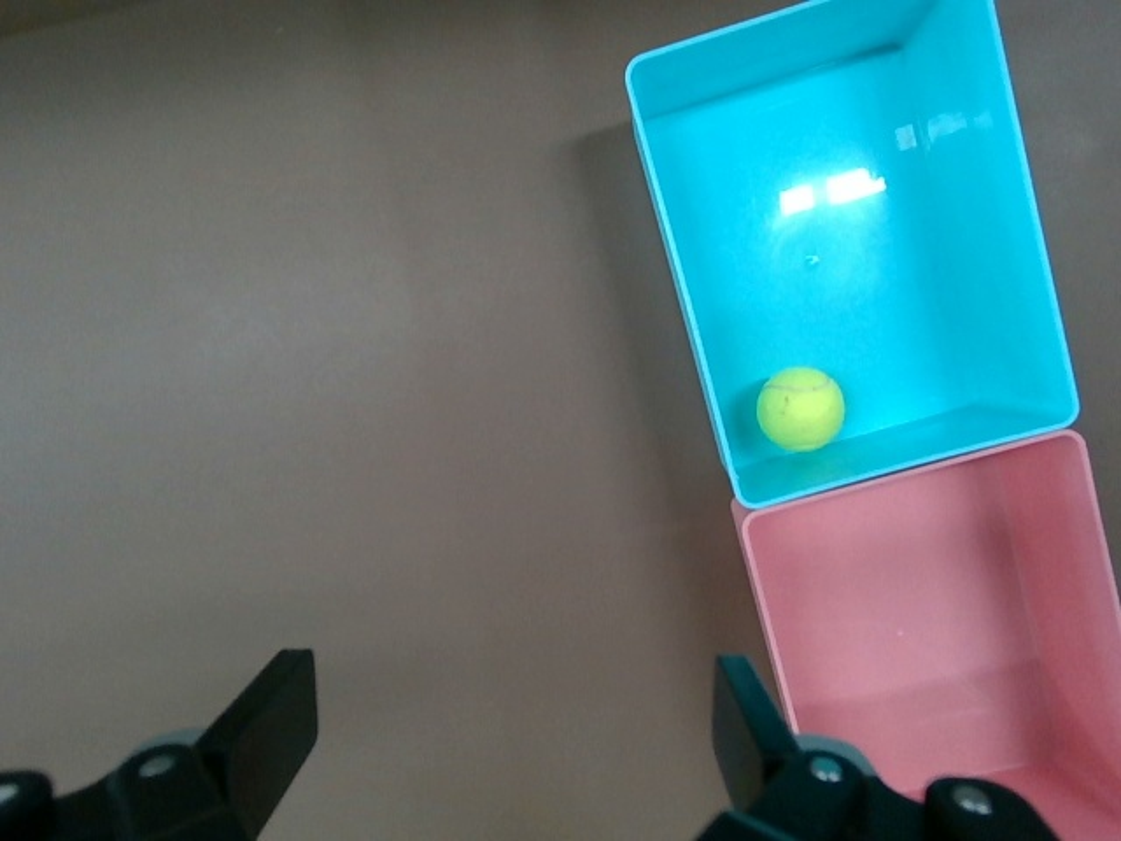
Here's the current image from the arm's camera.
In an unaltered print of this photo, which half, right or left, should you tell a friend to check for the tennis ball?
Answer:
Right
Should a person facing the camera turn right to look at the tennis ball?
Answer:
No
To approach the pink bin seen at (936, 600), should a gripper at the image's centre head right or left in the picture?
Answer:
Right
